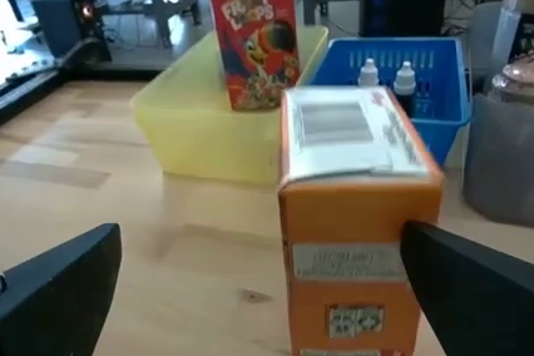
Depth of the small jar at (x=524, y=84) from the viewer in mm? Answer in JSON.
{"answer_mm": 272}
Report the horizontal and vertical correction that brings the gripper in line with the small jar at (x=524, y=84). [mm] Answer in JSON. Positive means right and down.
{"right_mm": 184, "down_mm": -17}
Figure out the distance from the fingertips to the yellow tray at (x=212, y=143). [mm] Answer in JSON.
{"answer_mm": 203}
